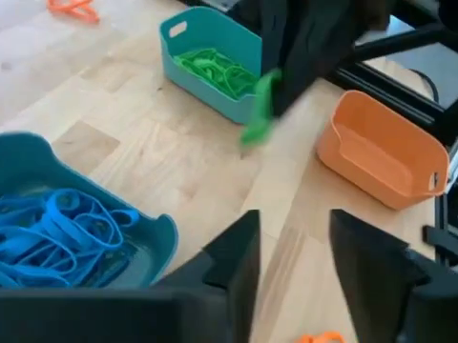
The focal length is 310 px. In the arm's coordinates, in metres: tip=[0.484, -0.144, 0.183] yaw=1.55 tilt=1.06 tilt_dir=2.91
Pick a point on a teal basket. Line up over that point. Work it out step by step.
Teal basket: at (213, 31)
Going straight down, the gripper lands at: (196, 332)
Gap right in the image ≈ -0.039 m, ignoring height (the point only appears right of the landing spot because of the viewpoint)
Gap up in the image ≈ 0.350 m
Image right, in the arm's axes = (cos(yaw), sin(yaw)) = (cos(1.55), sin(1.55)) = (0.021, 1.000)
Image up, in the arm's axes = (-sin(yaw), cos(yaw)) = (-1.000, 0.021)
Move = gap right × image right + gap up × image up = -0.039 × (0.021, 1.000) + 0.350 × (-1.000, 0.021) = (-0.351, -0.032) m
New position = tip + move = (0.484, -0.144) + (-0.351, -0.032) = (0.133, -0.176) m
Length of the move = √((-0.351)² + (-0.032)²) = 0.352 m
Lined up to begin with (within 0.02 m)? 0.352 ≥ 0.02, so no
